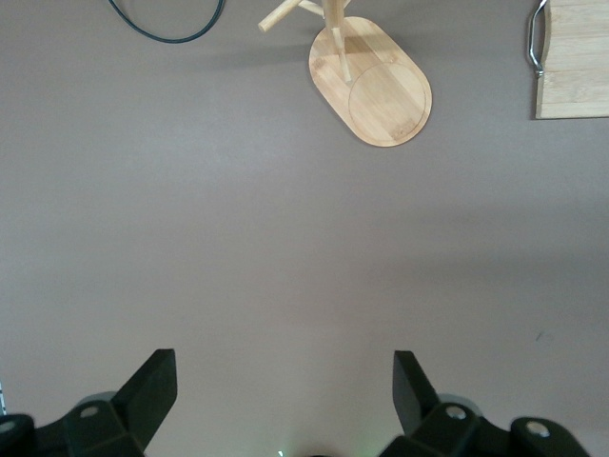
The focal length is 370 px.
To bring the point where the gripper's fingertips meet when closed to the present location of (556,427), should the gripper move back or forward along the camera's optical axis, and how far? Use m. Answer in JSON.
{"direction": "back", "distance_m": 0.069}

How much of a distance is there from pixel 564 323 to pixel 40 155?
3.153 feet

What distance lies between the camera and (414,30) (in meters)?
0.567

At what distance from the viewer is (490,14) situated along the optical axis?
55.4 cm

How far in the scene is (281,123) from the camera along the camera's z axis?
1.999 ft

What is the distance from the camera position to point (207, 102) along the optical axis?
615 millimetres

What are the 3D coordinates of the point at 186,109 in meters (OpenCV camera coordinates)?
(-0.205, -0.208, 0.620)

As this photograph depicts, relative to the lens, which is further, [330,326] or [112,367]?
[112,367]

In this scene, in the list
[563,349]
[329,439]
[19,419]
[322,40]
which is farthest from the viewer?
[329,439]

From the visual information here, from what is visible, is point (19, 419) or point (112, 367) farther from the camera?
point (112, 367)

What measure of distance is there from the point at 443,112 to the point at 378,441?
597mm

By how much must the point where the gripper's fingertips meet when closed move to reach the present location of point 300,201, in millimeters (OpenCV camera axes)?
(-2, -115, 463)

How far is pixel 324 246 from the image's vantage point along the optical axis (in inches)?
25.04

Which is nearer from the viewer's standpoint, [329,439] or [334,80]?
[334,80]

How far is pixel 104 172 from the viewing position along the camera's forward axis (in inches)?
25.65

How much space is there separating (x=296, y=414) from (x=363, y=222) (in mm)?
385

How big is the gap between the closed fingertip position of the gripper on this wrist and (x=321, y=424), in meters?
0.608

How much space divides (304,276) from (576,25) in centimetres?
55.7

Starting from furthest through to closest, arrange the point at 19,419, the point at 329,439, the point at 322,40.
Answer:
1. the point at 329,439
2. the point at 322,40
3. the point at 19,419

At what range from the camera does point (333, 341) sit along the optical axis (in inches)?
26.08

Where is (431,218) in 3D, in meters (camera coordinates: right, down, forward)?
(0.206, -0.023, 0.611)

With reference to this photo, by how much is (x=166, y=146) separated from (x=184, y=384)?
0.446 metres

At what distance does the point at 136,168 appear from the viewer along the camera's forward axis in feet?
2.116

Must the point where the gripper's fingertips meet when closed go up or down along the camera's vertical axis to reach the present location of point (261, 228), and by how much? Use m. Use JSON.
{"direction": "up", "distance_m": 0.068}

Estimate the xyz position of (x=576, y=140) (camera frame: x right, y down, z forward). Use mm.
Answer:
(420, -144, 571)

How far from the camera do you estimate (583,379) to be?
2.069 ft

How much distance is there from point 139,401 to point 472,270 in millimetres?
601
